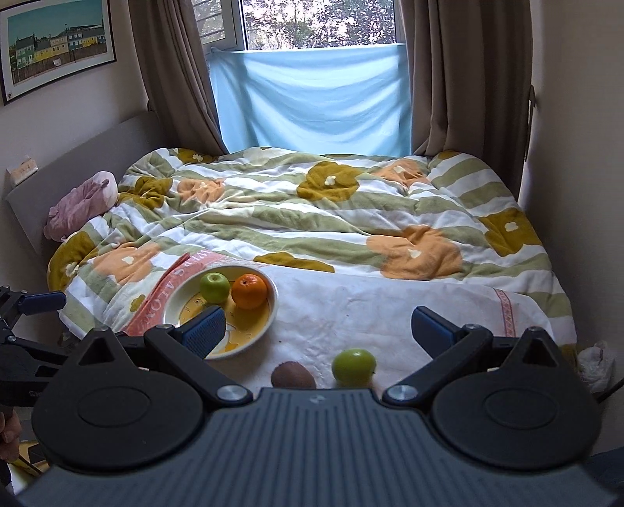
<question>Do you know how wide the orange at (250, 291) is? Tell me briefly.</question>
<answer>Just about 6.3cm.</answer>
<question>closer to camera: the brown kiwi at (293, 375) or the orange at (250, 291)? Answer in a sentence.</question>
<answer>The brown kiwi is closer.</answer>
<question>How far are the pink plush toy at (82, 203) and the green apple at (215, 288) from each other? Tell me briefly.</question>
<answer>Just about 98.3cm.</answer>
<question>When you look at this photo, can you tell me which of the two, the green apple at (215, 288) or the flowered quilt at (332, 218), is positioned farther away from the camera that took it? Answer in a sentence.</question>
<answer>I'd go with the flowered quilt.</answer>
